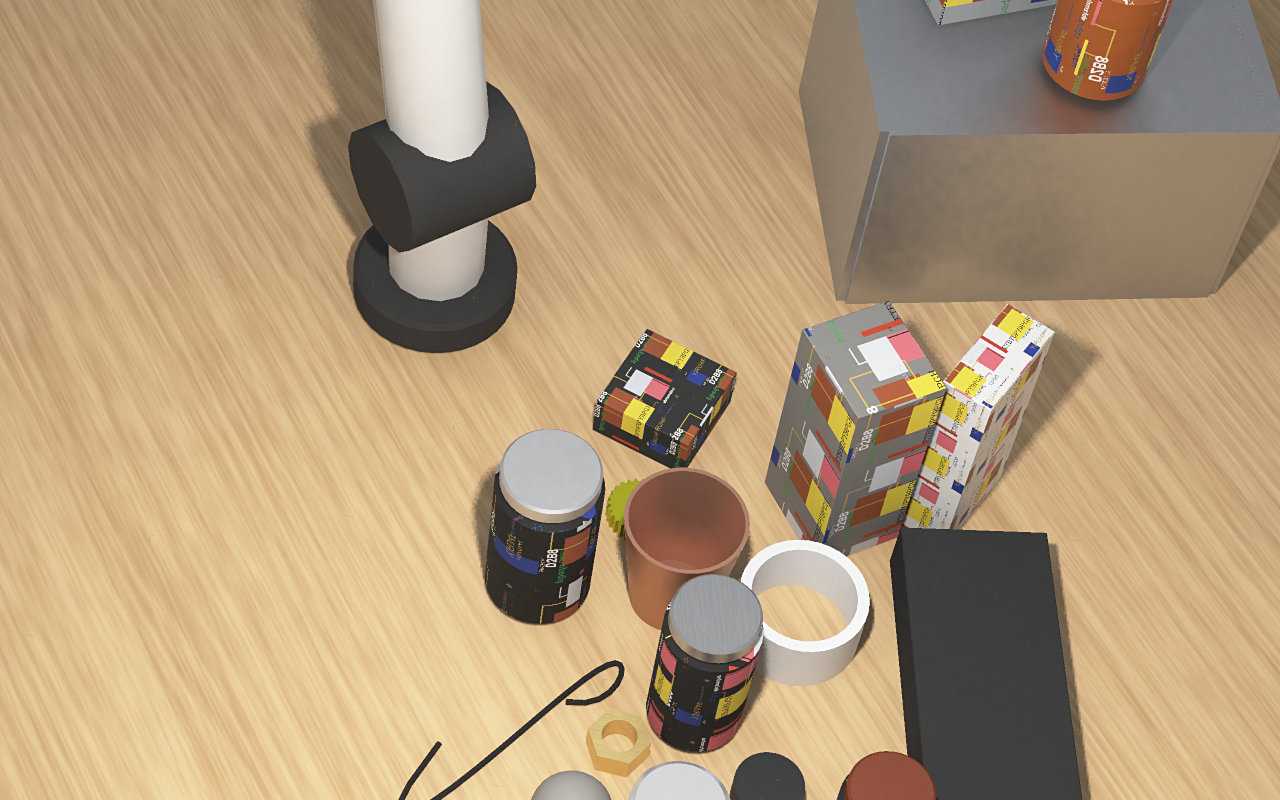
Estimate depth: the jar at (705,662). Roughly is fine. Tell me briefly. Approximately 176 cm.
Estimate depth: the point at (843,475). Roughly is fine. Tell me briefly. Approximately 185 cm.
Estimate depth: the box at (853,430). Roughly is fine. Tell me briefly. Approximately 181 cm.
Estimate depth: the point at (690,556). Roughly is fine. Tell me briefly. Approximately 193 cm.
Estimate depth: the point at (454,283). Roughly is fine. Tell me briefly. Approximately 200 cm.
